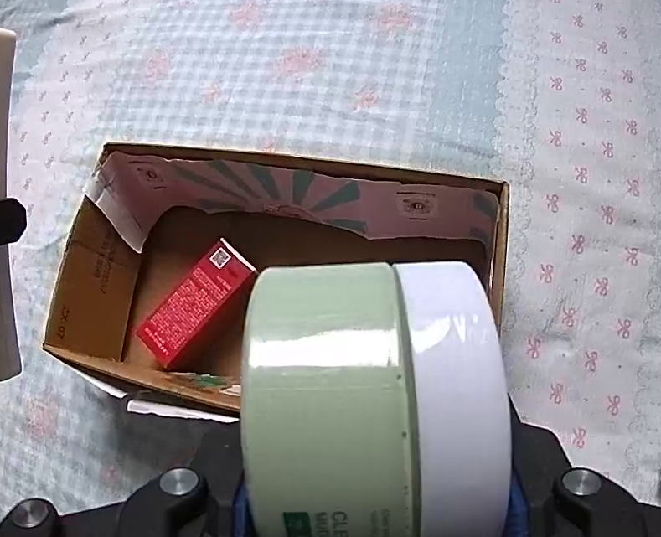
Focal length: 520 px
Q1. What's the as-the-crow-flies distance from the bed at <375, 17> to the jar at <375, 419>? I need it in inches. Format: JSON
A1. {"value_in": 18.1}

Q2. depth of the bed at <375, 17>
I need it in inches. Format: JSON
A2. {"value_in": 17.8}

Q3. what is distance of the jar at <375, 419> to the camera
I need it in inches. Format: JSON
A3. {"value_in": 3.1}

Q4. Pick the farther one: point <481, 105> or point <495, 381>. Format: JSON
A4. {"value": "point <481, 105>"}

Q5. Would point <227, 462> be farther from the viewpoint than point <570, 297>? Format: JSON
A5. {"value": false}

